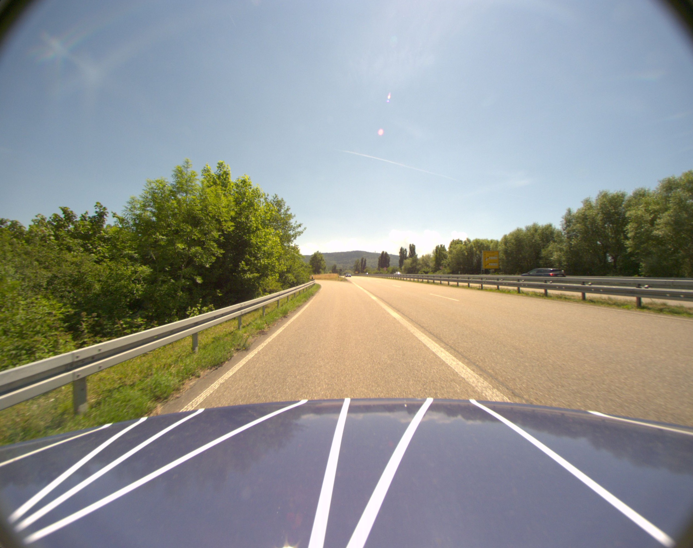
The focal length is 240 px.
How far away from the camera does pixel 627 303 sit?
32.8ft

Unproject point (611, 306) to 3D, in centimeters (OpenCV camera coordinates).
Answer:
(1074, 120, 992)

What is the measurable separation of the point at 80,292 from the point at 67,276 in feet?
2.21

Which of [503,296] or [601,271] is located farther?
[601,271]

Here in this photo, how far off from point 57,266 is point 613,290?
759 inches

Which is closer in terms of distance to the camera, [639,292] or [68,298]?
[68,298]

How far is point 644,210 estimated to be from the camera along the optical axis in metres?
22.0

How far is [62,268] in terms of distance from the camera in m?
6.99

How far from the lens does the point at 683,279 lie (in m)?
17.7

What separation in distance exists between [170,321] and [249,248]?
4638 mm

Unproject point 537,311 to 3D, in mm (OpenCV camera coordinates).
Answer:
(7082, 1299, 9070)

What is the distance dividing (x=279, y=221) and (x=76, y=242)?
34.9 feet

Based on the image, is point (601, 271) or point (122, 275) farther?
point (601, 271)

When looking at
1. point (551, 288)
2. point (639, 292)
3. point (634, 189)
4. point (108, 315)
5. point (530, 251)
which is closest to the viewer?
point (108, 315)

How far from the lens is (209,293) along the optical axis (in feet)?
32.1

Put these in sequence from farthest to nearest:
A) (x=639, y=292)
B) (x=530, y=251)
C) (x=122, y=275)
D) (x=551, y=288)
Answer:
(x=530, y=251) > (x=551, y=288) > (x=639, y=292) > (x=122, y=275)

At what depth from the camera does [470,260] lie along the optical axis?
187 ft

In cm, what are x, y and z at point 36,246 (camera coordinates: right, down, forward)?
(-789, -76, 616)

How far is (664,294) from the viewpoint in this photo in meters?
7.90

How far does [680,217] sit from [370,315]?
87.3 ft

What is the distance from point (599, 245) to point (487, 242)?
26588mm

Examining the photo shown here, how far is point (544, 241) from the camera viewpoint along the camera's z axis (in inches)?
1549

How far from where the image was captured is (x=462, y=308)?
33.3 feet
